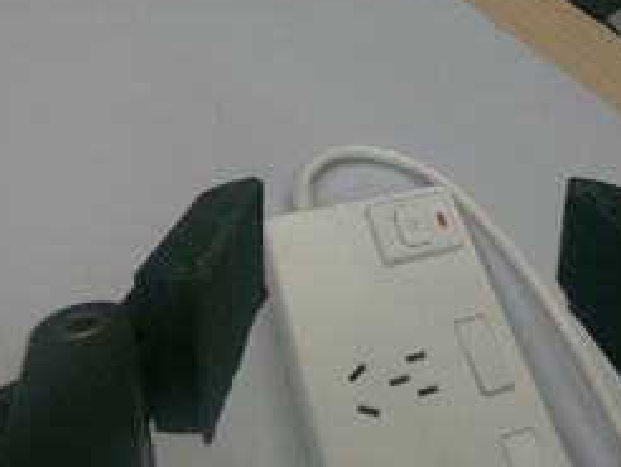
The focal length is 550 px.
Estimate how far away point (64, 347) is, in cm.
6.2
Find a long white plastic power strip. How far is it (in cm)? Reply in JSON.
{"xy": [402, 357], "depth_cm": 20.4}
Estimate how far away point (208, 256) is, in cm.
7.3
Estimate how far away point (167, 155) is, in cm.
26.0
